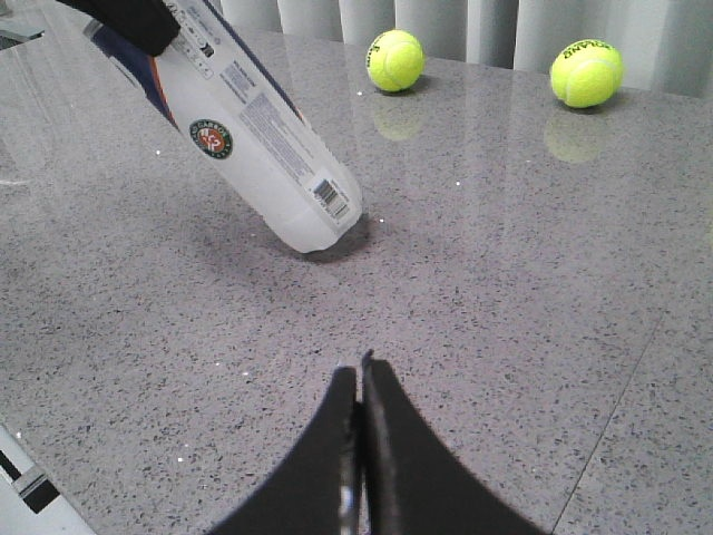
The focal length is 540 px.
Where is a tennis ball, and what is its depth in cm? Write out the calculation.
Pixel: (587, 69)
Edge pixels: (580, 40), (593, 105)
Span in the image = √((593 − 580)² + (105 − 40)²) = 66 px
Physical span ≈ 6.0 cm
Depth = focal length × physical span / span in the image = 540 × 6.0 / 66 = 49.1 cm
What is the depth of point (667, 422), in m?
0.271
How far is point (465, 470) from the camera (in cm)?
7.5
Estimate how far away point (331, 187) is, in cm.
37.3
